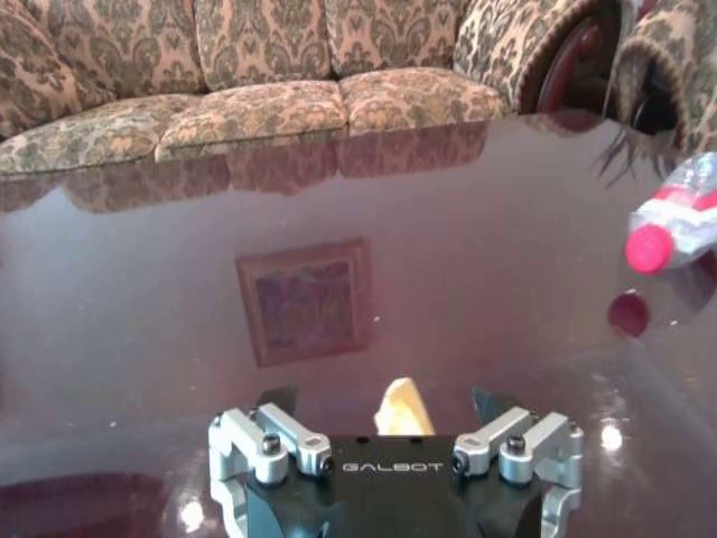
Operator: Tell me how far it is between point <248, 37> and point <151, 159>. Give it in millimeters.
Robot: 642
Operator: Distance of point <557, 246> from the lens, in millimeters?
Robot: 386
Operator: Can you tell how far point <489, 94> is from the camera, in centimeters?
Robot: 110.8
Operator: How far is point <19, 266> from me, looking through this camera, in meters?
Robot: 0.453
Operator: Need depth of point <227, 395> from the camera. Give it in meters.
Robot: 0.272
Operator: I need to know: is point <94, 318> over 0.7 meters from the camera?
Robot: no
